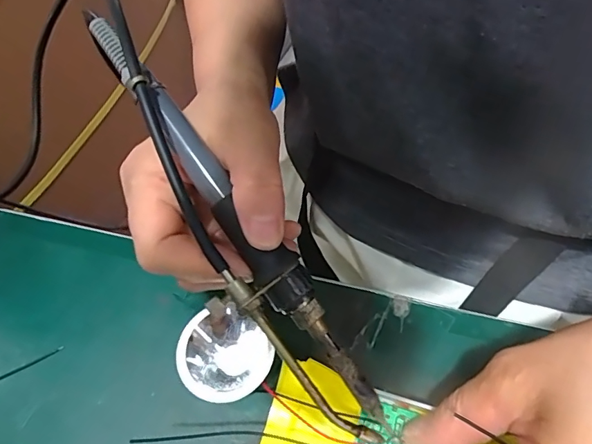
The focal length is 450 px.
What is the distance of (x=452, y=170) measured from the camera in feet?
0.792

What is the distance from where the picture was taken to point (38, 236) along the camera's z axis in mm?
278

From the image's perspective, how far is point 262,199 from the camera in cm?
17.7

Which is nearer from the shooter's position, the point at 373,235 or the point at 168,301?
the point at 168,301

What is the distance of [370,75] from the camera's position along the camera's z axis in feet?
0.748

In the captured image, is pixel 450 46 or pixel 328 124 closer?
pixel 450 46

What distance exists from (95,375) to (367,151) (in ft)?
0.628

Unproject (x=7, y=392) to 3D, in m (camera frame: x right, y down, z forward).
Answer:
(-0.143, 0.084, 0.236)

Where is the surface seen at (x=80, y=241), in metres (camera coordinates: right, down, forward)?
(-0.127, 0.010, 0.273)

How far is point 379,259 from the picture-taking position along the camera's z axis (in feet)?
1.064

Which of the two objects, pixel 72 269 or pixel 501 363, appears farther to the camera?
pixel 72 269

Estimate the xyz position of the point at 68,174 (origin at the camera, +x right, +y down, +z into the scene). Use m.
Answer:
(-0.289, -0.063, 0.585)

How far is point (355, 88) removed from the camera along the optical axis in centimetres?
24.0

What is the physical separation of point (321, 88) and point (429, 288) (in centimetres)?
15.9

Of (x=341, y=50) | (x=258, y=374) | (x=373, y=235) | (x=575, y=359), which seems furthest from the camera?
(x=373, y=235)

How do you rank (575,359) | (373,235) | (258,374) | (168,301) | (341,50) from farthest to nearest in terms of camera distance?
(373,235)
(168,301)
(341,50)
(258,374)
(575,359)

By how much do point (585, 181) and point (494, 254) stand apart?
96 mm

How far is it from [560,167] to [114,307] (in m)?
0.244

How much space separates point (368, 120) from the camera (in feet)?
0.815

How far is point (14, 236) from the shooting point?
0.281 metres

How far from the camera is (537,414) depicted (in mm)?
144

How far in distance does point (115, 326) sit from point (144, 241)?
9.3 cm

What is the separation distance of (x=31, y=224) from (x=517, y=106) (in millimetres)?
283
